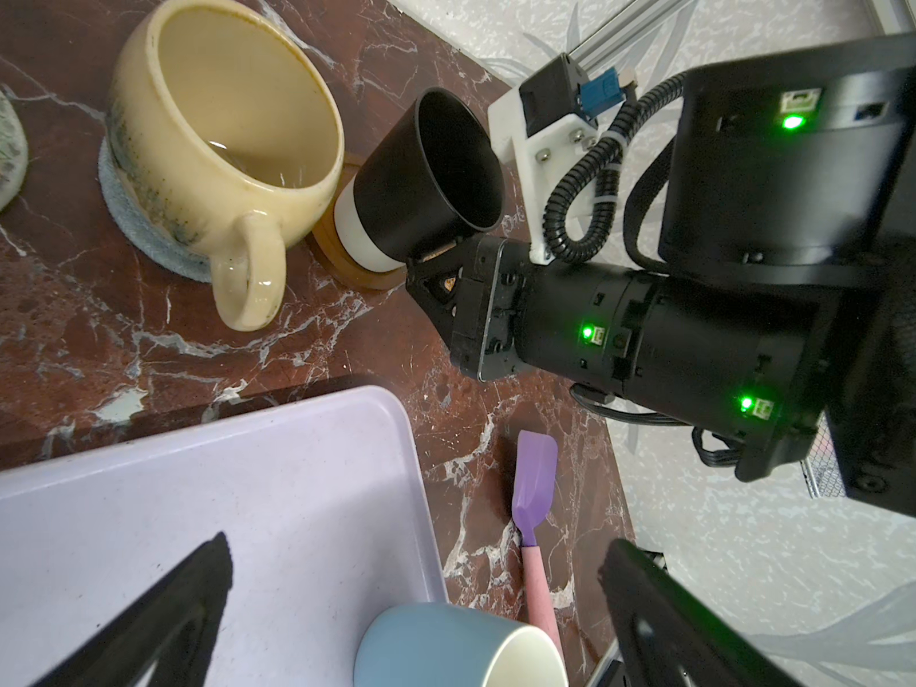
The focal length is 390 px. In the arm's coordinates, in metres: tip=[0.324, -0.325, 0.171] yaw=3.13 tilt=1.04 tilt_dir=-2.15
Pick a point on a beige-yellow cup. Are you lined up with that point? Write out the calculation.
Beige-yellow cup: pixel (224, 120)
Spot straight below the gripper: (208, 527)
Offset right in the image ≈ -0.036 m (measured in the arm's xy plane; from this camera angle, the point appears right of the landing spot)
Offset up in the image ≈ 0.201 m
Image right, in the arm's axes = (cos(yaw), sin(yaw)) = (cos(3.13), sin(3.13)) = (-1.000, 0.012)
Image up, in the arm's axes = (-sin(yaw), cos(yaw)) = (-0.012, -1.000)
Move = offset right · image right + offset up · image up = -0.036 · (-1.000, 0.012) + 0.201 · (-0.012, -1.000) = (0.034, -0.201) m
Target = tip + move = (0.324, -0.325) + (0.034, -0.201) = (0.358, -0.526) m
Length of the move = √(0.034² + (-0.201)²) = 0.204 m
Lined up (within 0.02 m)? 0.204 ≥ 0.02, so no
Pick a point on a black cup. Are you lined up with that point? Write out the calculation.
Black cup: pixel (426, 184)
Spot straight below the gripper: (208, 527)
Offset right in the image ≈ 0.056 m
Offset up in the image ≈ 0.170 m
Image right, in the arm's axes = (cos(yaw), sin(yaw)) = (cos(3.13), sin(3.13)) = (-1.000, 0.012)
Image up, in the arm's axes = (-sin(yaw), cos(yaw)) = (-0.012, -1.000)
Move = offset right · image right + offset up · image up = 0.056 · (-1.000, 0.012) + 0.170 · (-0.012, -1.000) = (-0.058, -0.169) m
Target = tip + move = (0.324, -0.325) + (-0.058, -0.169) = (0.266, -0.494) m
Length of the move = √((-0.058)² + (-0.169)²) = 0.179 m
Lined up (within 0.02 m)? 0.179 ≥ 0.02, so no
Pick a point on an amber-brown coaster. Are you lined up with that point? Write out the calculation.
Amber-brown coaster: pixel (323, 241)
Spot straight below the gripper: (208, 527)
Offset right in the image ≈ 0.044 m
Offset up in the image ≈ 0.175 m
Image right, in the arm's axes = (cos(yaw), sin(yaw)) = (cos(3.13), sin(3.13)) = (-1.000, 0.012)
Image up, in the arm's axes = (-sin(yaw), cos(yaw)) = (-0.012, -1.000)
Move = offset right · image right + offset up · image up = 0.044 · (-1.000, 0.012) + 0.175 · (-0.012, -1.000) = (-0.046, -0.174) m
Target = tip + move = (0.324, -0.325) + (-0.046, -0.174) = (0.278, -0.499) m
Length of the move = √((-0.046)² + (-0.174)²) = 0.180 m
Lined up (within 0.02 m)? 0.180 ≥ 0.02, so no
